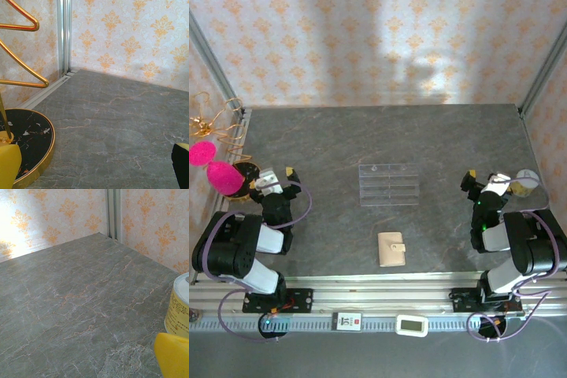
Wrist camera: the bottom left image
Is the pale tin can at (x=185, y=303) less than 3.3 inches away from the gripper tips or not? Return a boolean. False
